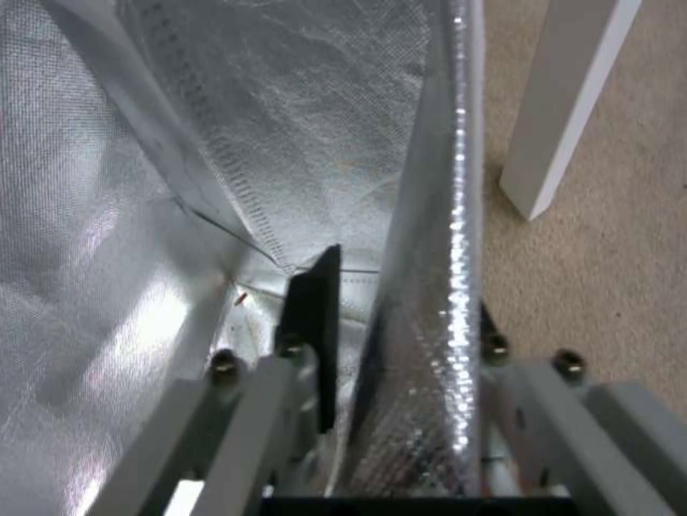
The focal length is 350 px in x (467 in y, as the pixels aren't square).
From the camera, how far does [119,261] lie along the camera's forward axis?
240 millimetres

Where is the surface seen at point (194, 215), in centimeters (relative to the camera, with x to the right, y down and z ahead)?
(-12.2, -2.6, 27.7)

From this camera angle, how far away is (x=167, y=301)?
0.942 ft

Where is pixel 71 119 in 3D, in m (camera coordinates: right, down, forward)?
(-0.147, -0.056, 0.183)

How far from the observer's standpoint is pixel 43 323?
203mm

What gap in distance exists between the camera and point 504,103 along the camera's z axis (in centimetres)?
39.7

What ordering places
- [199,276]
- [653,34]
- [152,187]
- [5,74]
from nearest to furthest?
1. [5,74]
2. [152,187]
3. [199,276]
4. [653,34]

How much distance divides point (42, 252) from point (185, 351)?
0.135 m

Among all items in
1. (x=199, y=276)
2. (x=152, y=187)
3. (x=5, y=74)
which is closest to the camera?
(x=5, y=74)

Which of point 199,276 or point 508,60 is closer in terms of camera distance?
point 199,276

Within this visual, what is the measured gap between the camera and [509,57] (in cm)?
41.6

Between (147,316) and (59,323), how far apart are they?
0.063m

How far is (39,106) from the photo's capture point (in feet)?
0.547

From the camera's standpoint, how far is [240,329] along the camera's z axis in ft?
1.091

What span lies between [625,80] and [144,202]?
1.762 ft

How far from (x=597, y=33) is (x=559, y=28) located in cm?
3.5

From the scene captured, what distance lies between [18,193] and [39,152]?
18 mm

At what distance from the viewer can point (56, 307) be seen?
0.210 m

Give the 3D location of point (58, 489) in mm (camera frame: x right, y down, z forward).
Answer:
(-184, 110, 218)

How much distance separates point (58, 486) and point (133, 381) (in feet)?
0.217

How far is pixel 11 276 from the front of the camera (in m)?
0.182

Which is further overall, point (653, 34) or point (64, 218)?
point (653, 34)

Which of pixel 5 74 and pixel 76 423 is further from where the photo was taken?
pixel 76 423
